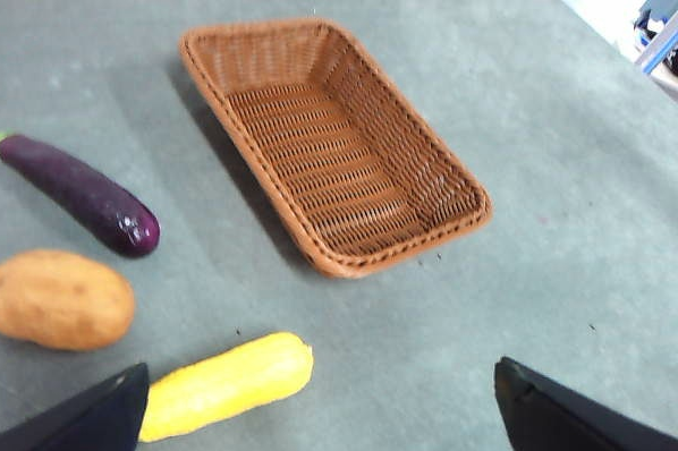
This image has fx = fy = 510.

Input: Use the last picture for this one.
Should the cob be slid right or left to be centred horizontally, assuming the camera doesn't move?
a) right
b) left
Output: a) right
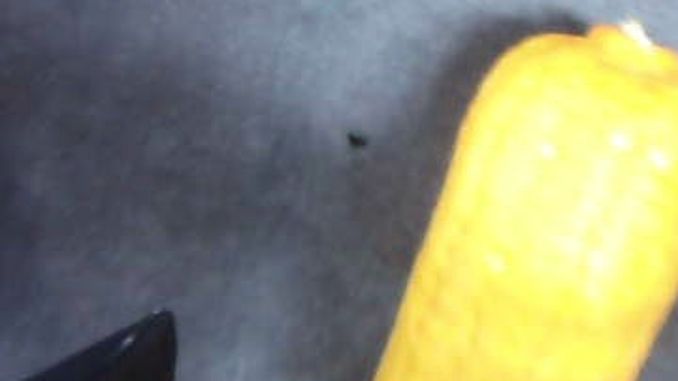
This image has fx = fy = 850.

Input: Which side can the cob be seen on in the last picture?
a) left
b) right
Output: b) right
